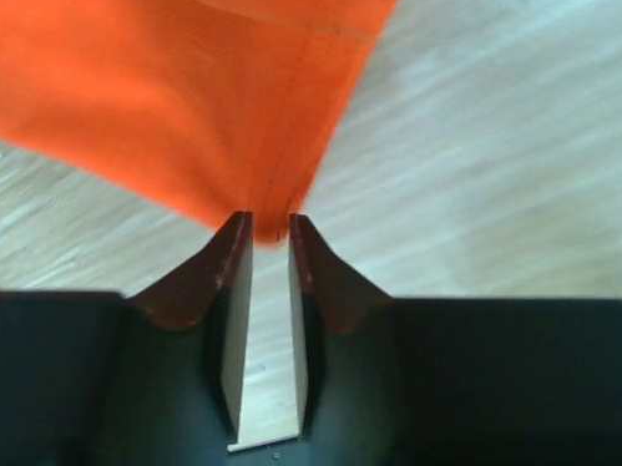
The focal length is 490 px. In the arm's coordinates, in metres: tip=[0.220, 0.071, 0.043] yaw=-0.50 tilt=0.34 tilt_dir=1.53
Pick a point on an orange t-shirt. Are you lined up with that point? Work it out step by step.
Orange t-shirt: pixel (160, 29)
Going straight down, the gripper lands at: (279, 184)
Error right in the image ≈ -0.039 m
Error up in the image ≈ 0.049 m
Image right, in the arm's axes = (cos(yaw), sin(yaw)) = (cos(-0.50), sin(-0.50)) = (0.878, -0.479)
Image up, in the arm's axes = (-sin(yaw), cos(yaw)) = (0.479, 0.878)
Move = error right × image right + error up × image up = -0.039 × (0.878, -0.479) + 0.049 × (0.479, 0.878) = (-0.011, 0.062) m
New position = tip + move = (0.220, 0.071) + (-0.011, 0.062) = (0.209, 0.133) m
Length of the move = √((-0.011)² + 0.062²) = 0.063 m
Lined up (within 0.02 m)? 0.063 ≥ 0.02, so no
